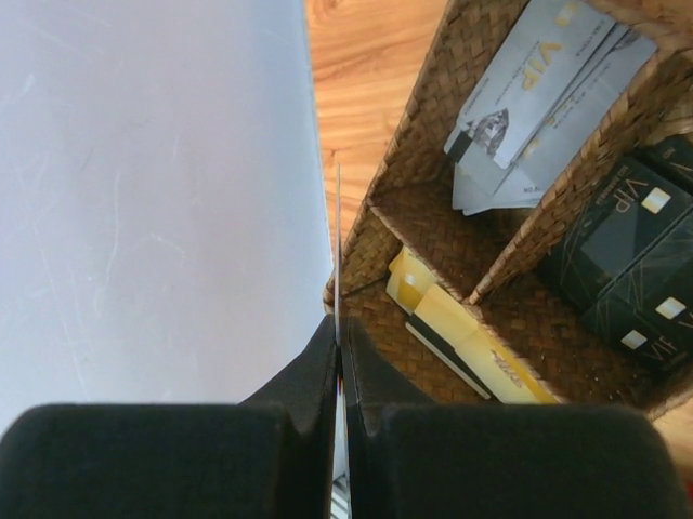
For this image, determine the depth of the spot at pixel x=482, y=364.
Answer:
Estimated at 34.6 centimetres.
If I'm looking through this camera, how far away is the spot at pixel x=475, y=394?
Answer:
Around 36.4 centimetres.
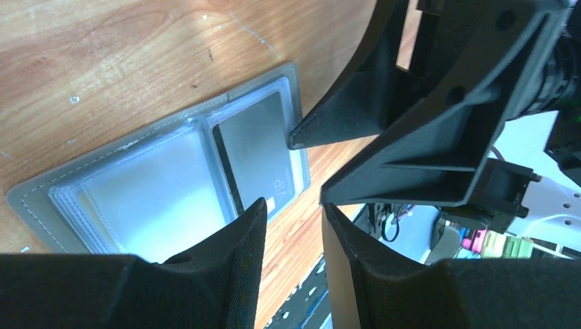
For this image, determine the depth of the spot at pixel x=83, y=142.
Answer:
Estimated at 12.1 centimetres.
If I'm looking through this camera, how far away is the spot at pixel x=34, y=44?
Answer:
Around 10.1 centimetres.
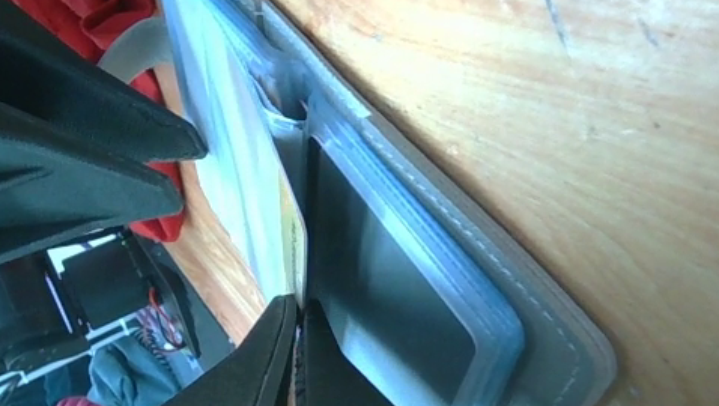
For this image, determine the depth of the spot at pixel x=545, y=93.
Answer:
Estimated at 8.3 centimetres.
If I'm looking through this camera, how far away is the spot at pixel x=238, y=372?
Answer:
Around 9.6 centimetres.
